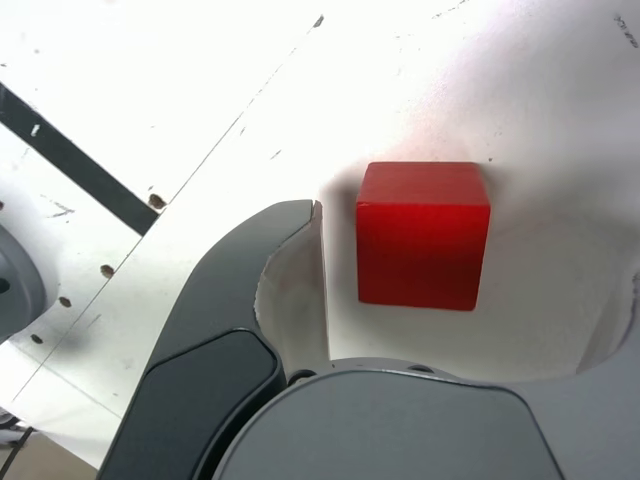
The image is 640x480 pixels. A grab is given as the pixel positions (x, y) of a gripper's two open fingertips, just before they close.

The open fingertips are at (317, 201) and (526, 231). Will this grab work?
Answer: Yes

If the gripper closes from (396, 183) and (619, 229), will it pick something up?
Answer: No

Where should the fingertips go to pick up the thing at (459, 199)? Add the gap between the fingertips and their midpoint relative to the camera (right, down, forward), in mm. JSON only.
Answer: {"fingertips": [[340, 216], [504, 220]], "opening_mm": 61, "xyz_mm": [39, -9, 150]}

